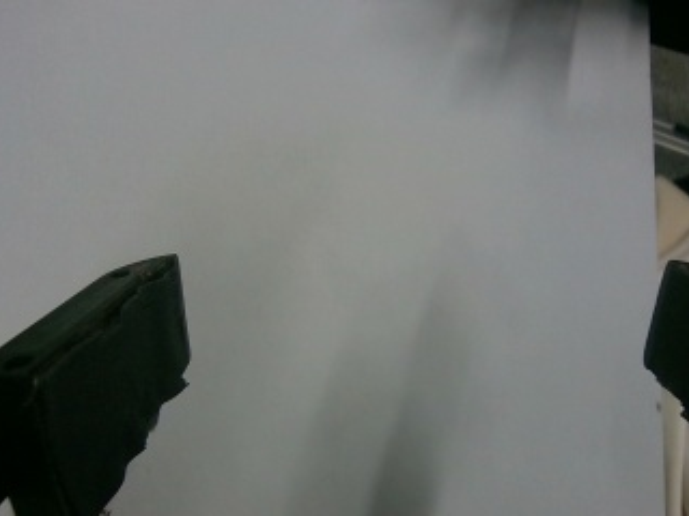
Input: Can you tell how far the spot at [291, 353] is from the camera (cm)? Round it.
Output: Roughly 16 cm from the viewpoint.
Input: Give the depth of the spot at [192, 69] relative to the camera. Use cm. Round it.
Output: Maybe 23 cm.
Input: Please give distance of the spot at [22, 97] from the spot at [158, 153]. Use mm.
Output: Roughly 65 mm.
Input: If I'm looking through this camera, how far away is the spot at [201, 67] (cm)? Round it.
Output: About 23 cm.
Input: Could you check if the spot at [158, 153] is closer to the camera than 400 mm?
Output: yes
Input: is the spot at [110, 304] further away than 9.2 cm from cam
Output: no
